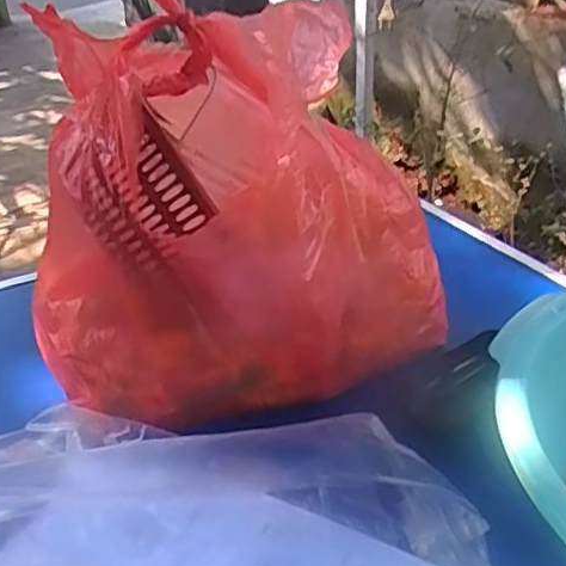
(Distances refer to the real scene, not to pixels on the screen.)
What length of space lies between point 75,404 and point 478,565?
0.867 feet

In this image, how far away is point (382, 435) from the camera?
416 mm

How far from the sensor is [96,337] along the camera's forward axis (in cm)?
46.3

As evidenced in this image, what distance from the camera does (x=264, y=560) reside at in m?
0.389

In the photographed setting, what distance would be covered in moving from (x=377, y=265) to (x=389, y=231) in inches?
0.96

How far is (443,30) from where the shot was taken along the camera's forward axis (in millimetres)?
2060

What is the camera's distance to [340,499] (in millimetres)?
421

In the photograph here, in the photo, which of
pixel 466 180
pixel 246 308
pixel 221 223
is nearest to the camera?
pixel 221 223

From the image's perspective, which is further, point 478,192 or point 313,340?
point 478,192

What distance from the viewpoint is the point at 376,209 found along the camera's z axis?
483 millimetres

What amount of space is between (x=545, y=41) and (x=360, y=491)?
5.158 feet

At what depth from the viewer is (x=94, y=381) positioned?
471mm

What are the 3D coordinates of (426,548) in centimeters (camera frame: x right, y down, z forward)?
(7.7, 14.2, 39.3)

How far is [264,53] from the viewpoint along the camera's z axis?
417 millimetres

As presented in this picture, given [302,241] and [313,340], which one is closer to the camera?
[302,241]

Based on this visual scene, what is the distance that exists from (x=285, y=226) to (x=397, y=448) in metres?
0.138

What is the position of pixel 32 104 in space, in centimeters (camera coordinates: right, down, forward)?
(-94.5, -67.5, 271.0)

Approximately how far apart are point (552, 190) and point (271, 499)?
5.778 ft

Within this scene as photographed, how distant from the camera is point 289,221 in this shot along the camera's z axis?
395mm

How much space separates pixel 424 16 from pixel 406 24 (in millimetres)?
52

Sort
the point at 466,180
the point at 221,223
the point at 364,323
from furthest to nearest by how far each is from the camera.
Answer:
the point at 466,180 > the point at 364,323 > the point at 221,223

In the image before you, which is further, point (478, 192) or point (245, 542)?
point (478, 192)

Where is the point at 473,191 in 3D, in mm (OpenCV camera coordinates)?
(564, -271, 2222)
